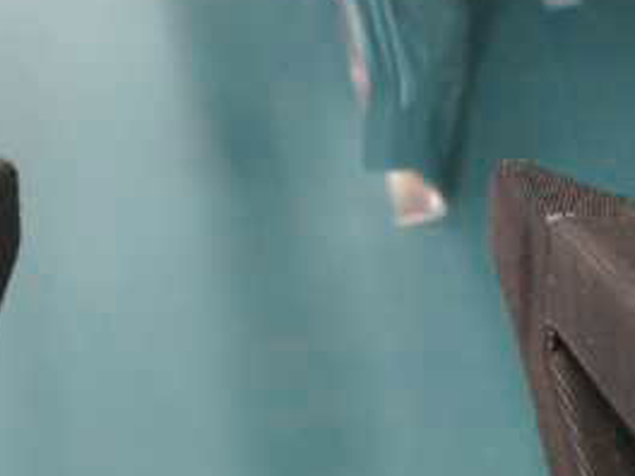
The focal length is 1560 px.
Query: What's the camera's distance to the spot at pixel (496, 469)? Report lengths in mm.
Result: Approximately 381 millimeters.
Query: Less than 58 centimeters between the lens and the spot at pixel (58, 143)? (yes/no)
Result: yes
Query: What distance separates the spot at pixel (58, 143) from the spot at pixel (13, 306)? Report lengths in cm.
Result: Roughly 4.4 centimeters in a straight line.
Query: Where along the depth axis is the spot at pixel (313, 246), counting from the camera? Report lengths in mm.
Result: The depth is 394 millimeters.
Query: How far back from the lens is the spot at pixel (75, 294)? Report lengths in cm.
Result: Estimated at 39.6 centimeters.
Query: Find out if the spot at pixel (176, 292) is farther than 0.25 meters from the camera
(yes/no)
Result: yes
